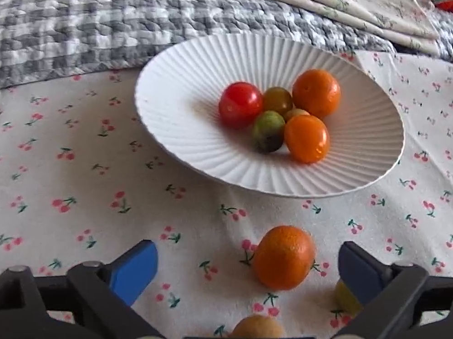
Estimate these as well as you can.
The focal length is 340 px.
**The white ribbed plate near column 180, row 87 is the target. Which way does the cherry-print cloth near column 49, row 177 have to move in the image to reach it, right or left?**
Right

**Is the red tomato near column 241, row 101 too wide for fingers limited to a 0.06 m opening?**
No

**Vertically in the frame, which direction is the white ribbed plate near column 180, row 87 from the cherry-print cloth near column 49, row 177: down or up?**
Up

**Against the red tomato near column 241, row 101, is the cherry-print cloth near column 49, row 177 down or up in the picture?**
Down

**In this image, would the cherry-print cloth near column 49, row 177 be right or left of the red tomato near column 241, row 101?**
Left

